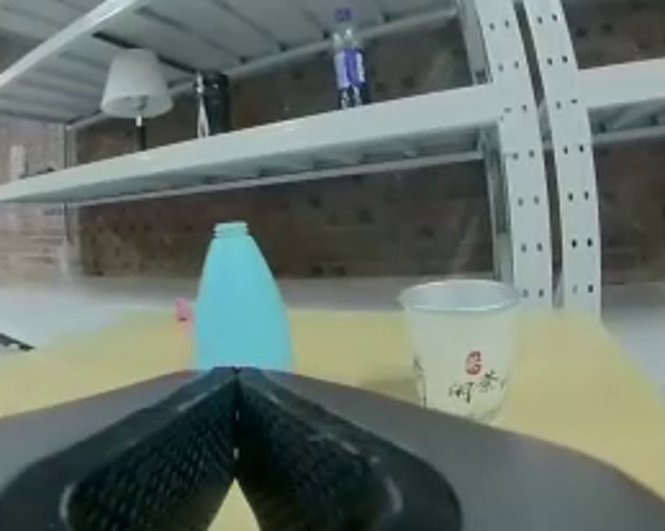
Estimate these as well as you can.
what is the distance from camera to the spot at pixel column 263, row 29 minus the distance to the spot at pixel column 245, row 524
(A) 83.2 cm
(B) 10.5 cm
(C) 41.8 cm
(D) 21.0 cm

A

Checking: how far is the cup at column 468, row 342 from my camera right now?
(A) 15.1 cm
(B) 25.2 cm
(C) 9.0 cm

B

I want to know how far the spot at pixel column 178, row 201 is from the camera.
(A) 151.4 cm
(B) 90.3 cm
(C) 425.5 cm
(D) 253.8 cm

A

Is the spot at pixel column 507, row 62 nearer to the camera than the spot at pixel column 543, row 347, or the other way round?
(A) the spot at pixel column 507, row 62
(B) the spot at pixel column 543, row 347

B

